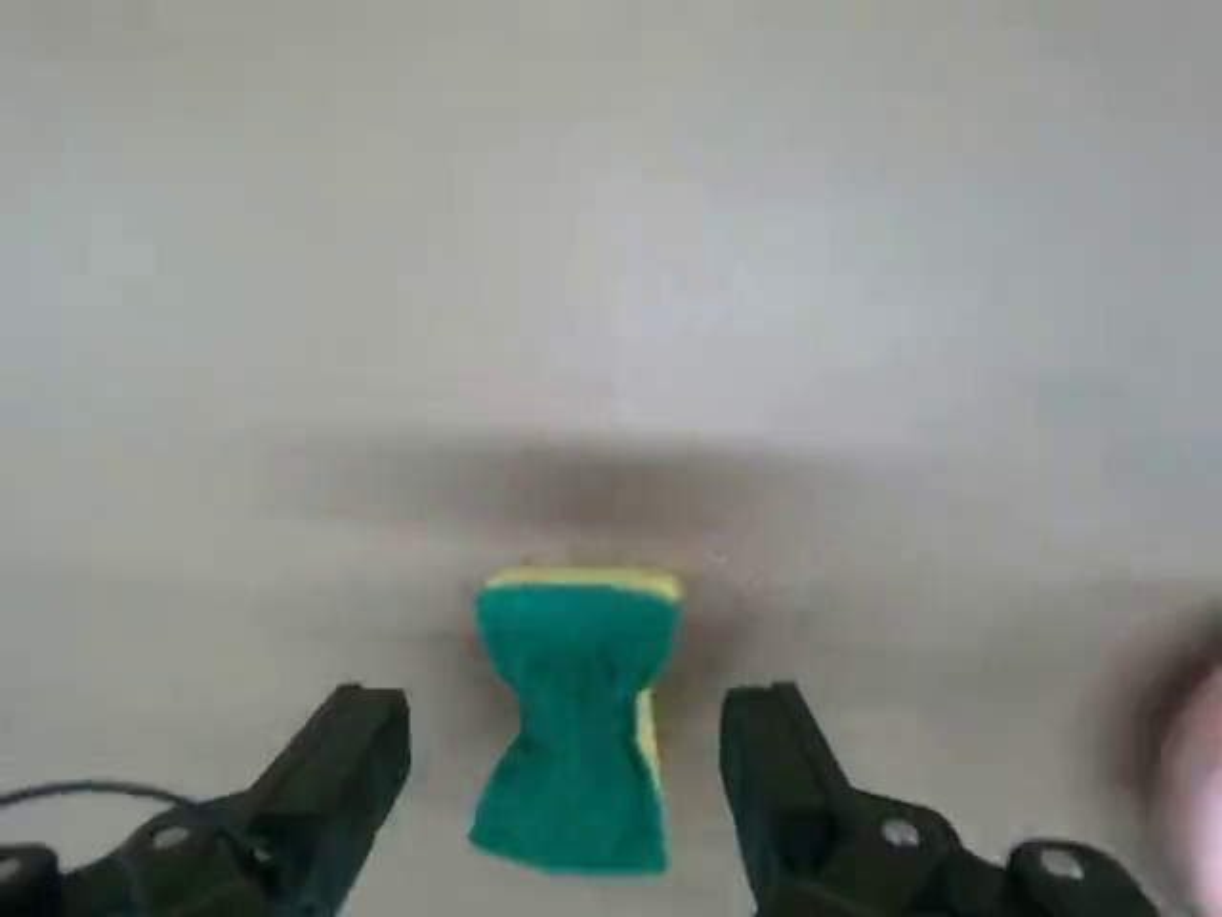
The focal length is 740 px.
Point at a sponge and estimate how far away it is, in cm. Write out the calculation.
Location: (573, 730)
Edge pixels: (573, 872), (579, 568)
Apparent size = sqrt((579 - 573)**2 + (872 - 568)**2) = 304 px
Real size ~ 10.1 cm
Depth = focal length * real size / apparent size = 740 * 10.1 / 304 = 24.6 cm
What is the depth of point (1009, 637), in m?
0.260
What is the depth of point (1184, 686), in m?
0.256
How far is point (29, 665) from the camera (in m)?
0.293
